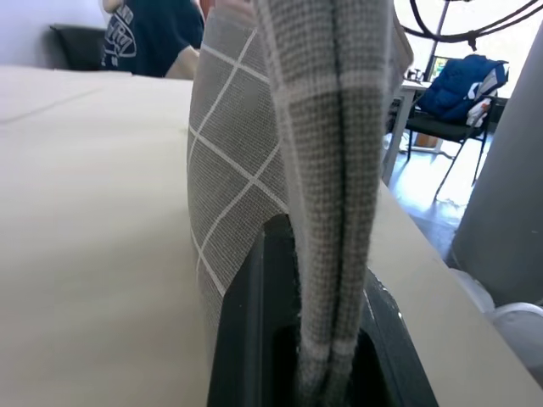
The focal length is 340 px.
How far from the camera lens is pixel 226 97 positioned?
0.391 feet

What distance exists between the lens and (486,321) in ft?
0.555

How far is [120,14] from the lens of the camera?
2.933 ft

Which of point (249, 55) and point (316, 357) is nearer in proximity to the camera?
point (316, 357)

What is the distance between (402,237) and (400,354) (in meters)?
0.188

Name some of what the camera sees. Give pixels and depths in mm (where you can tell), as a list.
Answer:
- plaid fabric (247, 170): 107 mm
- person (153, 33)

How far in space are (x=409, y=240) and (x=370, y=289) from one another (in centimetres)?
18.2

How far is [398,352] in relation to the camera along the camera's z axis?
0.061m

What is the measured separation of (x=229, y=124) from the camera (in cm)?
11.6

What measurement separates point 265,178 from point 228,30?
61 mm

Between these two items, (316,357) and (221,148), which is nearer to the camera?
(316,357)

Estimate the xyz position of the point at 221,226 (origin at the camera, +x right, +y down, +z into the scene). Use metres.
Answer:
(-0.016, 0.007, 0.108)

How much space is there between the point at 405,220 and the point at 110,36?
97.7 cm

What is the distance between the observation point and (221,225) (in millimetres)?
108

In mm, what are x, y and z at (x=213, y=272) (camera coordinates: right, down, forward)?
(-18, 22, 108)

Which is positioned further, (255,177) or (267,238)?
(255,177)

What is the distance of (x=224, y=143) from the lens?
0.115m

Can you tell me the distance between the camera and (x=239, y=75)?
11.7 centimetres
